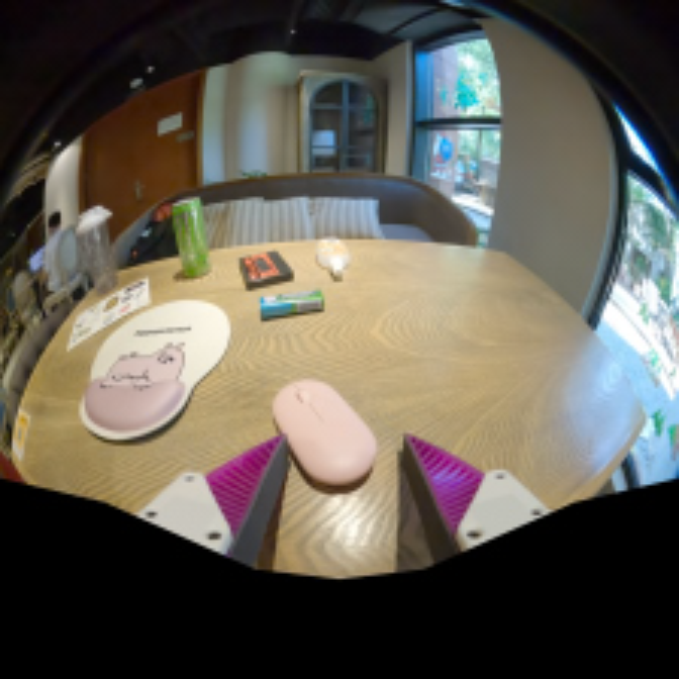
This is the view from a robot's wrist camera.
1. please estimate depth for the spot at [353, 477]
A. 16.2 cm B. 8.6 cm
A.
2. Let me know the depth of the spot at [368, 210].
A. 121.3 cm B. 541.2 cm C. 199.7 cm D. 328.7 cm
A.
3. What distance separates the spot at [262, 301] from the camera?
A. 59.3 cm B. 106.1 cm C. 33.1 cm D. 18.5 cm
C.
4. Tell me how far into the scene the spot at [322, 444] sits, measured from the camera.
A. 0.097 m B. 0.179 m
B.
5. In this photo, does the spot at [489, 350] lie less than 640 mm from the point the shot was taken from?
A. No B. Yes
B.
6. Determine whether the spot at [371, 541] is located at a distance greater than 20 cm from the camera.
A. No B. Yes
A.
